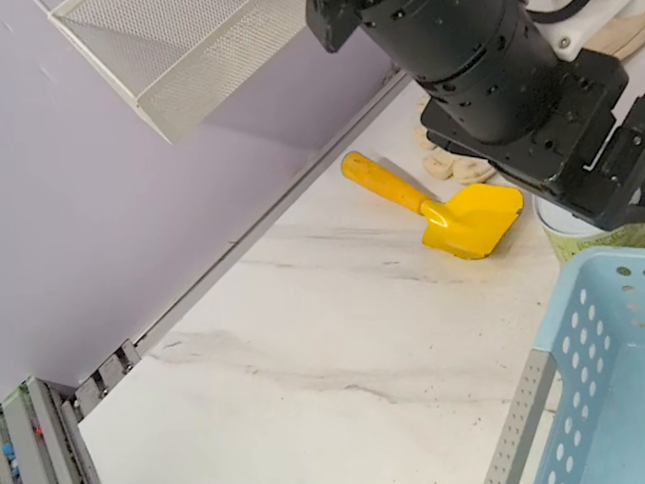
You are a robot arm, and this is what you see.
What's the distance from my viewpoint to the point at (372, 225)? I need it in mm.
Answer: roughly 583 mm
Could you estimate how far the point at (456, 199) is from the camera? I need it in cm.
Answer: roughly 53.1 cm
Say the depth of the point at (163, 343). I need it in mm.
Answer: roughly 648 mm
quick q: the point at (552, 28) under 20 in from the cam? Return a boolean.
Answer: true
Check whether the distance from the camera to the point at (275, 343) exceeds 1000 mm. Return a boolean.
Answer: false
